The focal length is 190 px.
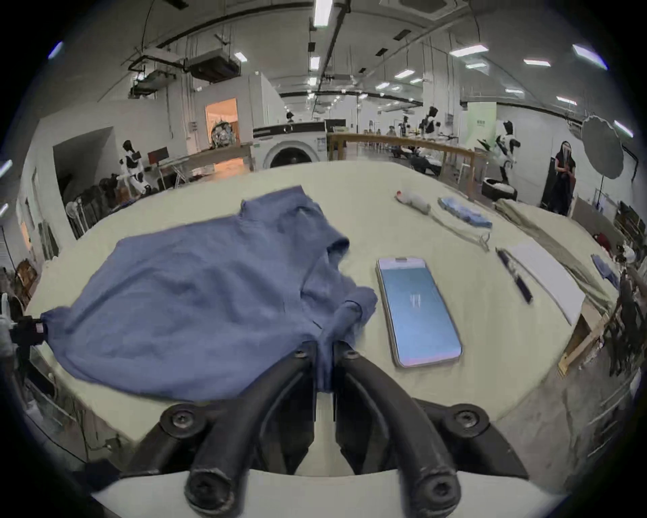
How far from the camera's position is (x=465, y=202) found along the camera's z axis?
0.49m

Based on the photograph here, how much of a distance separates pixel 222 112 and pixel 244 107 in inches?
30.88

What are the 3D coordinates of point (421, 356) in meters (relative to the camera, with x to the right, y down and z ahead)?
(0.090, 0.090, 0.148)

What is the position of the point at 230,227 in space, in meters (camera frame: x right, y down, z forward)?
(-0.193, -0.065, 0.365)

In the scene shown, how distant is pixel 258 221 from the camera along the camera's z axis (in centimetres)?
36.9

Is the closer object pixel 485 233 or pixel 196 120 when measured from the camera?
pixel 485 233

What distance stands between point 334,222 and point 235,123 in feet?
22.52

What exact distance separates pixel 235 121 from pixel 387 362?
7.12m

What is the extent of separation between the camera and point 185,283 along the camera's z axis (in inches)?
8.89

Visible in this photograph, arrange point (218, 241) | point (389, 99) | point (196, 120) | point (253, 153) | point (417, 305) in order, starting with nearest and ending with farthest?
point (417, 305), point (218, 241), point (253, 153), point (196, 120), point (389, 99)

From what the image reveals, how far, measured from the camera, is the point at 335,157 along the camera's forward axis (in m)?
1.52

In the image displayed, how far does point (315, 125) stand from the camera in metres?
1.27

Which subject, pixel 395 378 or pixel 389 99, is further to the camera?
pixel 389 99

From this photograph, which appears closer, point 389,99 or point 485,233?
point 485,233

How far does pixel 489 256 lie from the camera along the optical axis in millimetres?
258

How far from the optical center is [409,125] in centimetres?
500.0

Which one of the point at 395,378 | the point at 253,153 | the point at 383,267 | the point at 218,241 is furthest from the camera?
the point at 253,153

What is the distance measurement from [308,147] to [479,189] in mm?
3835

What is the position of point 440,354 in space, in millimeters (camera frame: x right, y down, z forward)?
(110, 90, 145)

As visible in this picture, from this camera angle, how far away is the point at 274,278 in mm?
230

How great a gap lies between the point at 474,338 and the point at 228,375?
239mm

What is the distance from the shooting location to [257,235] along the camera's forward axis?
1.040 ft

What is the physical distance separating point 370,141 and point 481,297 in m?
1.59
